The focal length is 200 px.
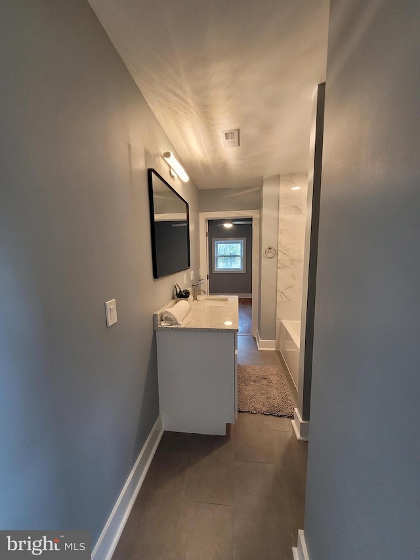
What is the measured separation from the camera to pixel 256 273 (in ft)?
10.7

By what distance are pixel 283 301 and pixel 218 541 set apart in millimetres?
2364

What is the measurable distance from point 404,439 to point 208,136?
213 cm

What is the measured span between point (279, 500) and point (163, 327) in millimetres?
1253

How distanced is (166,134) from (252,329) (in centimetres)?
304

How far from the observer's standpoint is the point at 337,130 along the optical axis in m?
0.69

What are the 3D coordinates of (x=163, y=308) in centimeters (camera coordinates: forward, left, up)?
(165, 38, -23)

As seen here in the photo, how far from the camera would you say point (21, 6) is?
577 mm

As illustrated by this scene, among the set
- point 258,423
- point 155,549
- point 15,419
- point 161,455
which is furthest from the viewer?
point 258,423

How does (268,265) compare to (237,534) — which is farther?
(268,265)

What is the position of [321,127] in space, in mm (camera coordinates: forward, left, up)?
(1323, -743, 1010)

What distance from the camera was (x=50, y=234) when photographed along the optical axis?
2.17 feet

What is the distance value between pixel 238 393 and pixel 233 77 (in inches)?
101

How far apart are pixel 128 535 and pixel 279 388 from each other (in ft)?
5.34

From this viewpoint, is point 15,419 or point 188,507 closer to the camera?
point 15,419

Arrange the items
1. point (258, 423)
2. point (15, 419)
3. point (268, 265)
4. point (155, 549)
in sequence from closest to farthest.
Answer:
point (15, 419)
point (155, 549)
point (258, 423)
point (268, 265)

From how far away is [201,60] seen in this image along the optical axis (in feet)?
3.52

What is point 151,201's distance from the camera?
141cm

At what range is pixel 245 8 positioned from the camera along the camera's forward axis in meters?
0.86

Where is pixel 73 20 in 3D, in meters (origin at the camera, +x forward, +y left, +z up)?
(0.75, 0.52, 0.98)

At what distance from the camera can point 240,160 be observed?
7.30 ft

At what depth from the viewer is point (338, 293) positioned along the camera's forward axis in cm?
67

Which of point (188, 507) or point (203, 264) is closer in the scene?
point (188, 507)
